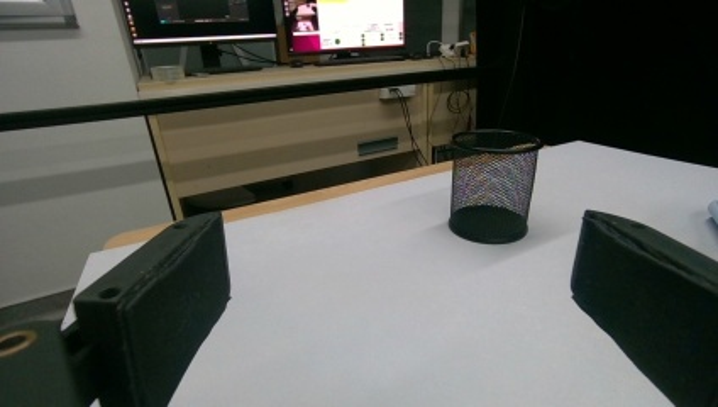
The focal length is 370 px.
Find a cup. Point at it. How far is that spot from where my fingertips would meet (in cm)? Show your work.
Where the fingertips would meet: at (391, 227), depth ~ 11.4 cm
Cup: at (495, 153), depth ~ 33.0 cm
Ahead = object depth - fingertip depth = 33.0 - 11.4 = 21.6 cm
Right of the fingertips ~ 11.3 cm
Down from the fingertips ~ -5.2 cm
Distance = sqrt(ahead**2 + right**2 + down**2) = sqrt(21.6**2 + 11.3**2 + (-5.2)**2) = 24.9 cm
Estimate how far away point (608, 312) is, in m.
0.081
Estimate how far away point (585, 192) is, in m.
0.478
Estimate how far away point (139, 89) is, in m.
1.206
